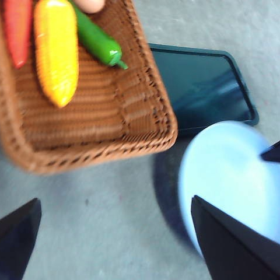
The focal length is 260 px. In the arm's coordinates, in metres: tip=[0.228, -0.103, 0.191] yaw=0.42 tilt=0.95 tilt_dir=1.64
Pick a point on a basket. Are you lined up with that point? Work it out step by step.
Basket: pixel (16, 143)
Spot straight below the gripper: (40, 249)
Gap right in the image ≈ -0.045 m
Gap up in the image ≈ 0.073 m
Image right, in the arm's axes = (cos(yaw), sin(yaw)) = (cos(0.42), sin(0.42)) = (0.913, 0.408)
Image up, in the arm's axes = (-sin(yaw), cos(yaw)) = (-0.408, 0.913)
Move = gap right · image right + gap up · image up = -0.045 · (0.913, 0.408) + 0.073 · (-0.408, 0.913) = (-0.071, 0.048) m
New position = tip + move = (0.228, -0.103) + (-0.071, 0.048) = (0.157, -0.055) m
Distance to move = √((-0.071)² + 0.048²) = 0.086 m
Lined up (within 0.02 m)? 0.086 ≥ 0.02, so no
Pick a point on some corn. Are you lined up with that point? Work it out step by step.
Corn: pixel (57, 49)
Spot straight below the gripper: (40, 249)
Gap right in the image ≈ -0.023 m (measured parallel to the ground, though from here the point appears right of the landing spot)
Gap up in the image ≈ 0.193 m
Image right, in the arm's axes = (cos(yaw), sin(yaw)) = (cos(0.42), sin(0.42)) = (0.913, 0.408)
Image up, in the arm's axes = (-sin(yaw), cos(yaw)) = (-0.408, 0.913)
Move = gap right · image right + gap up · image up = -0.023 · (0.913, 0.408) + 0.193 · (-0.408, 0.913) = (-0.100, 0.167) m
New position = tip + move = (0.228, -0.103) + (-0.100, 0.167) = (0.128, 0.064) m
Distance to move = √((-0.100)² + 0.167²) = 0.195 m
Lined up (within 0.02 m)? 0.195 ≥ 0.02, so no
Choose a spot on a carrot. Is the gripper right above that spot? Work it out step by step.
Carrot: pixel (18, 29)
Spot straight below the gripper: (40, 249)
Gap right in the image ≈ -0.066 m
Gap up in the image ≈ 0.218 m
Image right, in the arm's axes = (cos(yaw), sin(yaw)) = (cos(0.42), sin(0.42)) = (0.913, 0.408)
Image up, in the arm's axes = (-sin(yaw), cos(yaw)) = (-0.408, 0.913)
Move = gap right · image right + gap up · image up = -0.066 · (0.913, 0.408) + 0.218 · (-0.408, 0.913) = (-0.149, 0.172) m
New position = tip + move = (0.228, -0.103) + (-0.149, 0.172) = (0.079, 0.069) m
Distance to move = √((-0.149)² + 0.172²) = 0.228 m
Lined up (within 0.02 m)? 0.228 ≥ 0.02, so no
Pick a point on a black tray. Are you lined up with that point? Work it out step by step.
Black tray: pixel (200, 87)
Spot straight below the gripper: (40, 249)
Gap right in the image ≈ 0.239 m
Gap up in the image ≈ 0.275 m
Image right, in the arm's axes = (cos(yaw), sin(yaw)) = (cos(0.42), sin(0.42)) = (0.913, 0.408)
Image up, in the arm's axes = (-sin(yaw), cos(yaw)) = (-0.408, 0.913)
Move = gap right · image right + gap up · image up = 0.239 · (0.913, 0.408) + 0.275 · (-0.408, 0.913) = (0.106, 0.349) m
New position = tip + move = (0.228, -0.103) + (0.106, 0.349) = (0.334, 0.246) m
Distance to move = √(0.106² + 0.349²) = 0.365 m
Lined up (within 0.02 m)? 0.365 ≥ 0.02, so no
